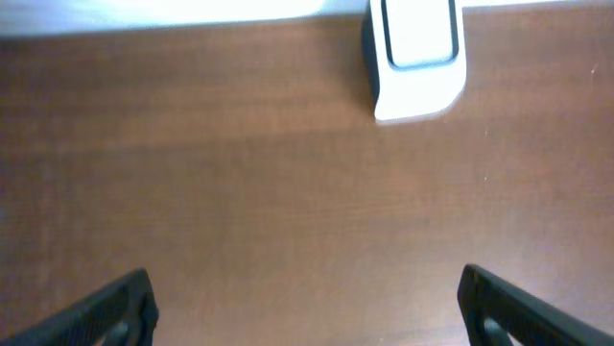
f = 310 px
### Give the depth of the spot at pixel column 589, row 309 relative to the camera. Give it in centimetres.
Approximately 31.8 cm.

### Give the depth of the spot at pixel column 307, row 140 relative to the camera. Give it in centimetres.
Approximately 35.1 cm.

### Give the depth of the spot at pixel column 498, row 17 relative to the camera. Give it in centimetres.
Approximately 38.1 cm.

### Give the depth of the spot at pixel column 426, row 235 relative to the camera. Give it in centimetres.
Approximately 33.2 cm.

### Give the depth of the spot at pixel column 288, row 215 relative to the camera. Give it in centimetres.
Approximately 33.6 cm.

